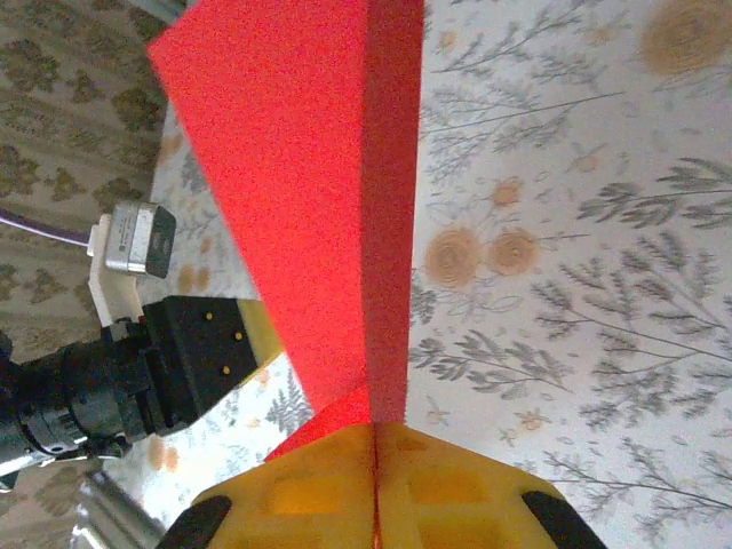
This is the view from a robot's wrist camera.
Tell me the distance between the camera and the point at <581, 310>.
24.0 centimeters
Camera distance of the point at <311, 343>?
12.9 centimeters
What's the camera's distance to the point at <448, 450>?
7.6 centimeters
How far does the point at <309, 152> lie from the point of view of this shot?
10.9 centimeters
